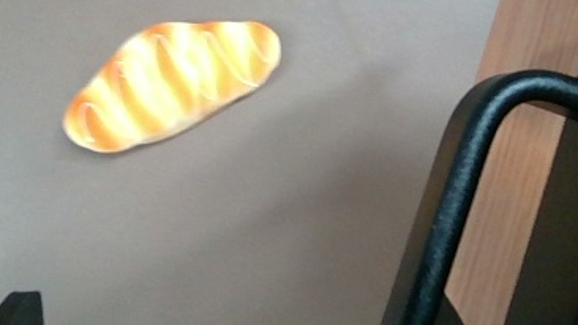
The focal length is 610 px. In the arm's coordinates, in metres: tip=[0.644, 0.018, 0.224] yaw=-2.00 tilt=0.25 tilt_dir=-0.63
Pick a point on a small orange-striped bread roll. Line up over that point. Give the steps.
Small orange-striped bread roll: at (171, 84)
Spot straight below the gripper: (228, 185)
Error right in the picture ≈ -0.032 m
Error up in the picture ≈ 0.061 m
Picture right, in the arm's axes = (cos(yaw), sin(yaw)) = (cos(-2.00), sin(-2.00)) = (-0.416, -0.909)
Picture up, in the arm's axes = (-sin(yaw), cos(yaw)) = (0.909, -0.416)
Move = error right × picture right + error up × picture up = -0.032 × (-0.416, -0.909) + 0.061 × (0.909, -0.416) = (0.069, 0.004) m
New position = tip + move = (0.644, 0.018) + (0.069, 0.004) = (0.713, 0.022) m
Distance to move = √(0.069² + 0.004²) = 0.069 m
Lined up already (within 0.02 m)? 0.069 ≥ 0.02, so no
